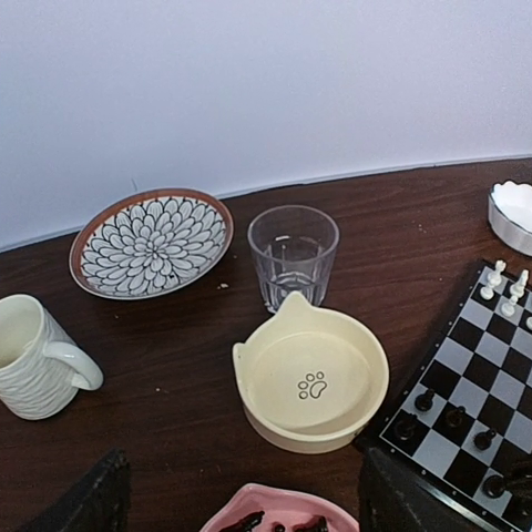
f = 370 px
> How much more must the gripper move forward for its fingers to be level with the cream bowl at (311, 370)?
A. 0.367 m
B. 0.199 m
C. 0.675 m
B
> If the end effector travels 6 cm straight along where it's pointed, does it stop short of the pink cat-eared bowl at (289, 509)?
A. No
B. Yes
B
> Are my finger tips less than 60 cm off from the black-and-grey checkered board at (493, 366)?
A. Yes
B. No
A
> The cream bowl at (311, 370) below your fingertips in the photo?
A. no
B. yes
A
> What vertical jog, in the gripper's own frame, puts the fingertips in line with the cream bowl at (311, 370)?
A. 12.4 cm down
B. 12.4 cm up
A
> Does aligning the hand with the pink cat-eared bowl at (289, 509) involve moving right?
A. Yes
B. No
A
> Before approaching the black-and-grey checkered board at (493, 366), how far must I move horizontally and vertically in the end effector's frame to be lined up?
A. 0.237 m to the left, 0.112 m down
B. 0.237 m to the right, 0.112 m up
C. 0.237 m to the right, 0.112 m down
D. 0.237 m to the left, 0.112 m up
C
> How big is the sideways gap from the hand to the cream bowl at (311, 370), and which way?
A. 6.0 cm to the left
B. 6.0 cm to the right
B
